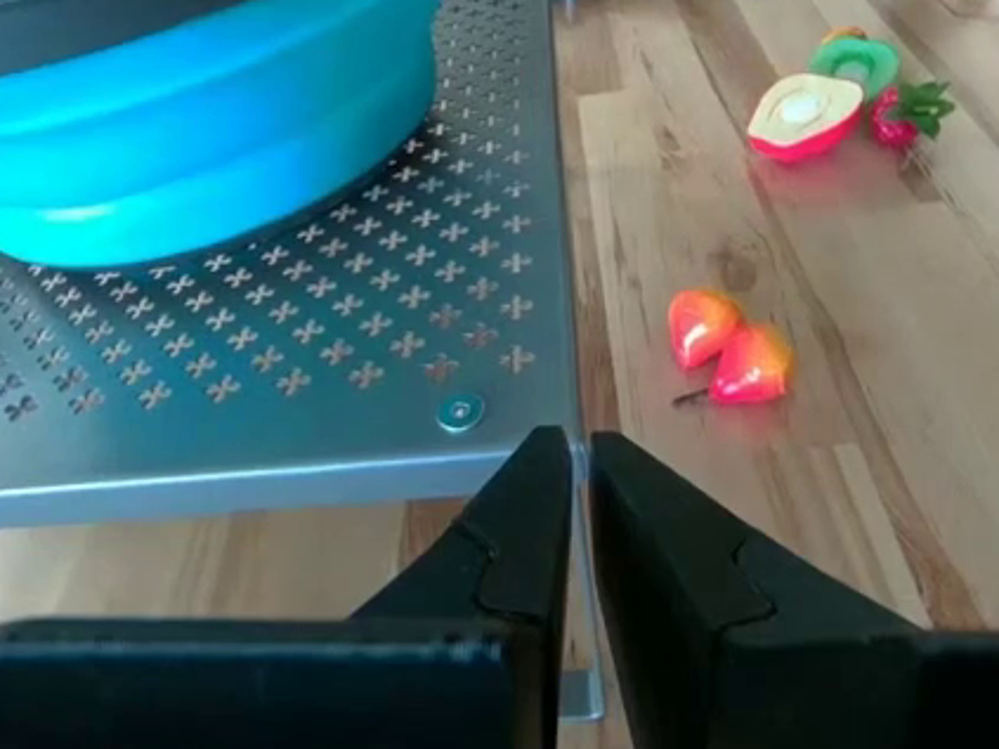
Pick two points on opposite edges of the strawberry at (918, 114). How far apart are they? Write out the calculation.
Real span ~ 4.2 cm
Opposite edges: (871, 119), (951, 112)
Span in pixels = sqrt((951 - 871)**2 + (119 - 112)**2) = 80 px
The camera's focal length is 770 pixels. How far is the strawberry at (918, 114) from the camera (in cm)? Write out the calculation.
Distance from the camera = focal length * real span / span in pixels = 770 * 4.2 / 80 = 40.4 cm
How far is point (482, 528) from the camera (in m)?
0.075
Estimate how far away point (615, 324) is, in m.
0.358
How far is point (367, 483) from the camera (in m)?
0.144
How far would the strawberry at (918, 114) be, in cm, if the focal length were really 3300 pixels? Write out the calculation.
Distance from the camera = focal length * real span / span in pixels = 3300 * 4.2 / 80 = 173.2 cm
